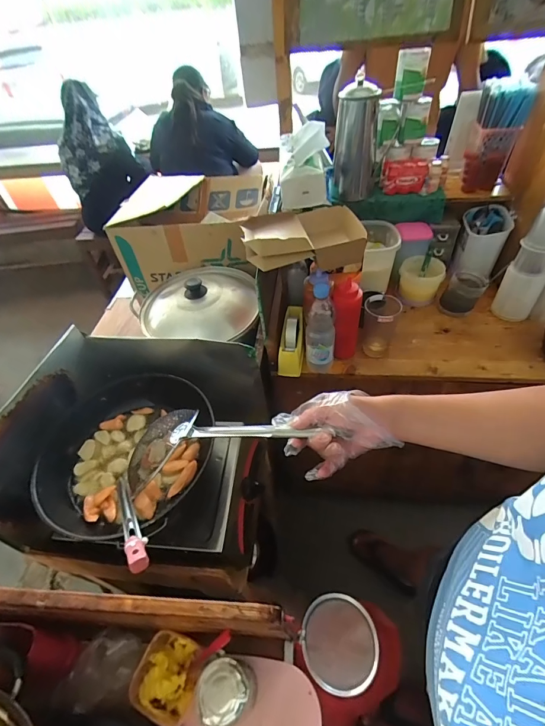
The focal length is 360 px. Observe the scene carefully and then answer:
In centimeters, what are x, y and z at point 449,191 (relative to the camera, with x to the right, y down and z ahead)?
(51.8, -50.1, 104.2)

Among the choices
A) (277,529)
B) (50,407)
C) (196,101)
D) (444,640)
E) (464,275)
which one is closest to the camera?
(444,640)

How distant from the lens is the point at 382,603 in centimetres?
117.2

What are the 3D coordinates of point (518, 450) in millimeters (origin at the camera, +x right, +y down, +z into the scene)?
(280, 100, 408)

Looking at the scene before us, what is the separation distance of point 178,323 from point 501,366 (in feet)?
2.561

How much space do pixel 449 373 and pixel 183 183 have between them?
1.012 m

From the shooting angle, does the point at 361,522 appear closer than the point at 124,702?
No

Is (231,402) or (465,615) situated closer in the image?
(465,615)

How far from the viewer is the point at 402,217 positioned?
1032mm

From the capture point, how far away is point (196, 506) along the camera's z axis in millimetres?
706

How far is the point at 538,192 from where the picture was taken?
36.59 inches

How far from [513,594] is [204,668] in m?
0.433

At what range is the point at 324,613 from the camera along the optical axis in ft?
1.874

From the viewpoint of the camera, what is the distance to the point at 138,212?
43.13 inches

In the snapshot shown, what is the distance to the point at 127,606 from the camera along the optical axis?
0.426 m

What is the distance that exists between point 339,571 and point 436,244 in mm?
1114

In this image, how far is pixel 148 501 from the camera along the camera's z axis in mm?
646

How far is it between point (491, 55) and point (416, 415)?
1.681m

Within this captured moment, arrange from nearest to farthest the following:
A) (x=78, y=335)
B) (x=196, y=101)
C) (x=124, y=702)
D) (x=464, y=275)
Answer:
(x=124, y=702) → (x=78, y=335) → (x=464, y=275) → (x=196, y=101)

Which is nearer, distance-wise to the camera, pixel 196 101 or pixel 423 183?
pixel 423 183

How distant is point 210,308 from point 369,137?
0.730 metres

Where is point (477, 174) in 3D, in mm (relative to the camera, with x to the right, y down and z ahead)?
(569, -523, 990)

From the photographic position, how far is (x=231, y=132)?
2102mm
